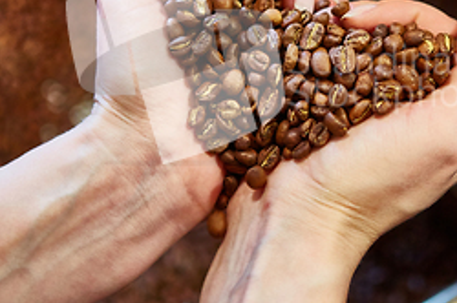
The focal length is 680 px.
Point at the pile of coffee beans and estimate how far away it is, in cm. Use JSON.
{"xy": [278, 62], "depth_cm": 35.1}
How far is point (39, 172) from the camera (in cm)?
36.5
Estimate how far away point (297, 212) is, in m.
0.35
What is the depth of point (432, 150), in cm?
33.5
